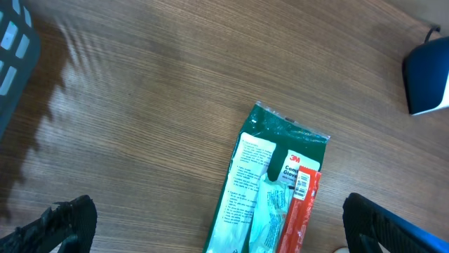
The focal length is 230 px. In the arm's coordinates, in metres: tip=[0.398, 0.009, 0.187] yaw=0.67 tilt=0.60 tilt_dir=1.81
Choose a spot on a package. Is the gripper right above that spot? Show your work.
Package: at (309, 176)
Where the gripper would land: (181, 165)
Error right in the image ~ 0.179 m
Error up in the image ~ -0.017 m
Image right, in the arm's axes = (cos(yaw), sin(yaw)) = (cos(0.67), sin(0.67)) = (0.784, 0.621)
Image up, in the arm's axes = (-sin(yaw), cos(yaw)) = (-0.621, 0.784)
Move = error right * image right + error up * image up = 0.179 * (0.784, 0.621) + (-0.017) * (-0.621, 0.784) = (0.151, 0.098) m
Goal = tip + move = (0.398, 0.009) + (0.151, 0.098) = (0.549, 0.107) m
Distance to move = sqrt(0.151**2 + 0.098**2) = 0.180 m
Lined up (within 0.02 m)? 0.180 >= 0.02, so no
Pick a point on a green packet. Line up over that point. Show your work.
Green packet: at (279, 146)
Where the gripper would land: (181, 165)
Error right in the image ~ 0.133 m
Error up in the image ~ 0.025 m
Image right, in the arm's axes = (cos(yaw), sin(yaw)) = (cos(0.67), sin(0.67)) = (0.784, 0.621)
Image up, in the arm's axes = (-sin(yaw), cos(yaw)) = (-0.621, 0.784)
Move = error right * image right + error up * image up = 0.133 * (0.784, 0.621) + 0.025 * (-0.621, 0.784) = (0.089, 0.102) m
Goal = tip + move = (0.398, 0.009) + (0.089, 0.102) = (0.487, 0.111) m
Distance to move = sqrt(0.089**2 + 0.102**2) = 0.135 m
Lined up before the move (within 0.02 m)? 0.135 >= 0.02, so no
